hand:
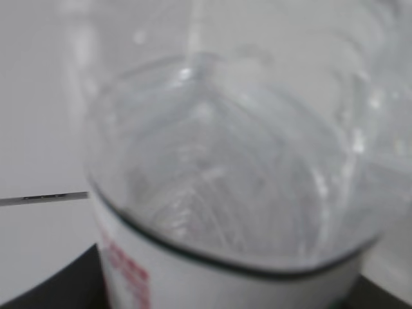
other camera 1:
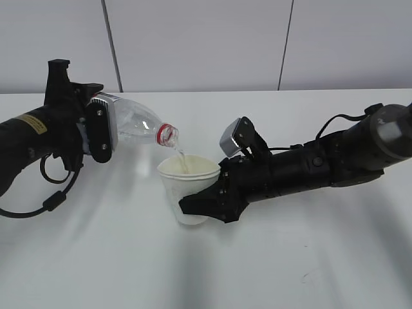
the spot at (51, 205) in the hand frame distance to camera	13.1 inches.
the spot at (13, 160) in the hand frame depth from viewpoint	12.6 inches.
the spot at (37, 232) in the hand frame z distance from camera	13.0 inches.
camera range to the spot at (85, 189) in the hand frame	13.4 inches.
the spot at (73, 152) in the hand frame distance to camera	13.2 inches.
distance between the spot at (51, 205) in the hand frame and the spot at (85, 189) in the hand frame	1.4 inches.
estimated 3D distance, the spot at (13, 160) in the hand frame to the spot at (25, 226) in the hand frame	2.7 inches.
